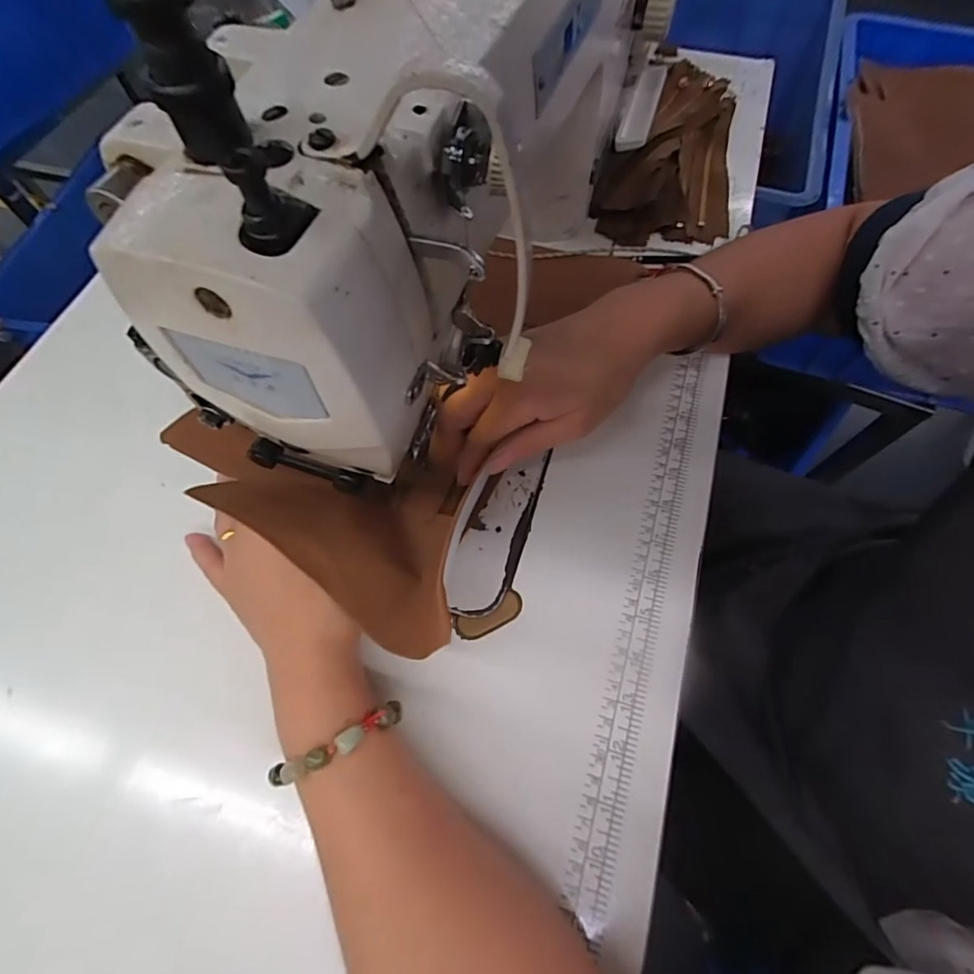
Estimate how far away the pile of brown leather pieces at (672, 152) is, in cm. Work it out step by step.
Endpoints: (681, 59), (681, 242)
Physical size ≈ 17.1 cm
Size in the image = 242 − 59 = 183 px
Focal length ≈ 490 px
Distance from the camera = focal length × physical size / size in the image = 490 × 17.1 / 183 = 45.8 cm
